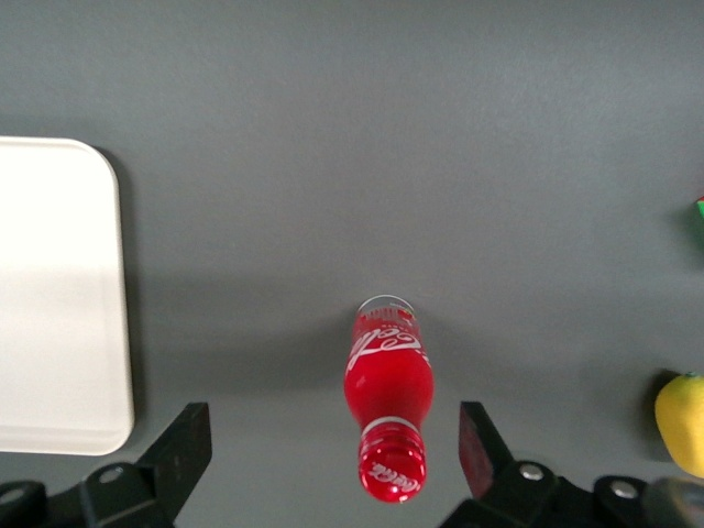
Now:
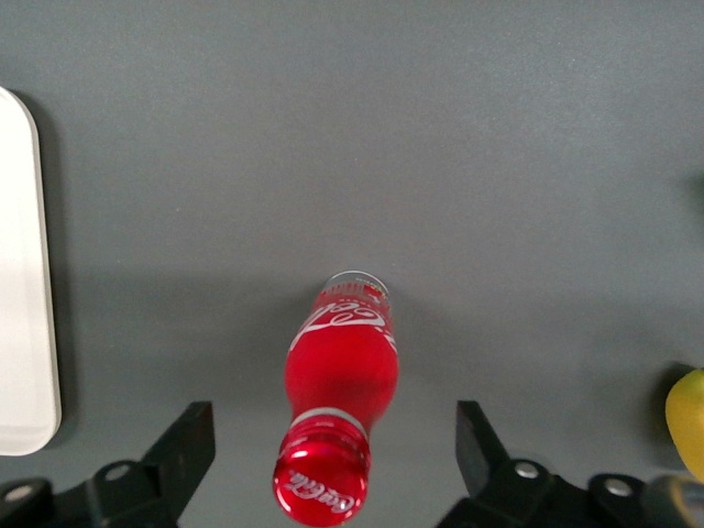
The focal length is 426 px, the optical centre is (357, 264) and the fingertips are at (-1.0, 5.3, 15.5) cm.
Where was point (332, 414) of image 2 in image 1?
[396, 421]
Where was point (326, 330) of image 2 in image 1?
[379, 354]
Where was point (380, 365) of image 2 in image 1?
[422, 381]
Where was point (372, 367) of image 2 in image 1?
[417, 383]
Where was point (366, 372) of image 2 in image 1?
[414, 387]
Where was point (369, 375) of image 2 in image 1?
[416, 390]
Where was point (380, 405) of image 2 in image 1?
[423, 412]
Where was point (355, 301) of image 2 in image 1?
[395, 327]
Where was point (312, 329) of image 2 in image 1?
[367, 353]
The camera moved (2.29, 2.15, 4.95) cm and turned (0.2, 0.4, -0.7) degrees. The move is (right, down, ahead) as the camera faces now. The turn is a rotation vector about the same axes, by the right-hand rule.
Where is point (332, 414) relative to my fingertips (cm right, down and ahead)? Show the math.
In image 1: (396, 421)
Lens distortion: small
Without the rotation = (396, 421) rotated by (-0.2, -0.4, 0.7) degrees = (391, 423)
Disparity in x = 391 − 332 = 59 px
Pixels from centre = 391 − 357 = 34 px
Depth = (focal length × move right − pixels from centre × move ahead) ÷ disparity = (426 × 2.29 − 34 × 4.95) ÷ 59 = (975.54 − 168.3) ÷ 59 = 807.24 ÷ 59 = 13.7 cm
Right of the camera = (x − centre x) × depth ÷ focal length = (332 − 357) × 13.7 ÷ 426 = -0.8 cm
Down from the camera = (y − centre y) × depth ÷ focal length = (414 − 264) × 13.7 ÷ 426 = 4.8 cm
Offset = (right, down, depth) − fingertips = (-0.8, 4.8, 13.7) − (-1.0, 5.3, 15.5) = (0.2, -0.5, -1.8) cm
If I closed now, would that point be between the fingertips? yes
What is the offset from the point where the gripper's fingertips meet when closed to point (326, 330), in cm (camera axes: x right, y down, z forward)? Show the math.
In image 1: (379, 354)
Lens distortion: small
Without the rotation = (379, 354) rotated by (-0.2, -0.4, 0.7) degrees = (375, 356)
Disparity in x = 375 − 326 = 49 px
Pixels from centre = 375 − 357 = 18 px
Depth = (focal length × move right − pixels from centre × move ahead) ÷ disparity = (426 × 2.29 − 18 × 4.95) ÷ 49 = (975.54 − 89.1) ÷ 49 = 886.44 ÷ 49 = 18.1 cm
Right of the camera = (x − centre x) × depth ÷ focal length = (326 − 357) × 18.1 ÷ 426 = -1.3 cm
Down from the camera = (y − centre y) × depth ÷ focal length = (330 − 264) × 18.1 ÷ 426 = 2.8 cm
Offset = (right, down, depth) − fingertips = (-1.3, 2.8, 18.1) − (-1.0, 5.3, 15.5) = (-0.3, -2.5, 2.6) cm
If I closed now, would that point be between the fingertips? no
